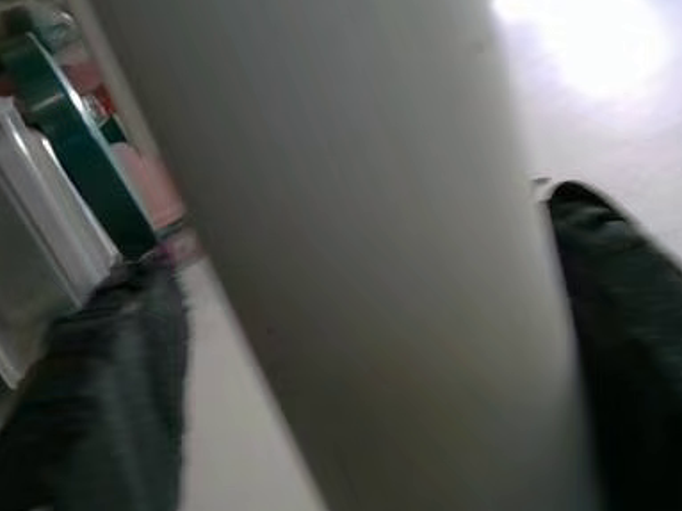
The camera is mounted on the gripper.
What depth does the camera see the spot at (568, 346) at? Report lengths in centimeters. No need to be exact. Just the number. 7
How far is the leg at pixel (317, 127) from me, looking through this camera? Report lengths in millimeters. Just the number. 60
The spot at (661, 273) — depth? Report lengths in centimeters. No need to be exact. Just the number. 7
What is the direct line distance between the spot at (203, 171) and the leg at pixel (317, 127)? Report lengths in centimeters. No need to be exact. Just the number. 1
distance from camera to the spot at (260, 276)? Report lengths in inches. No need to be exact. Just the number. 3
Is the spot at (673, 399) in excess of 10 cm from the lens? no
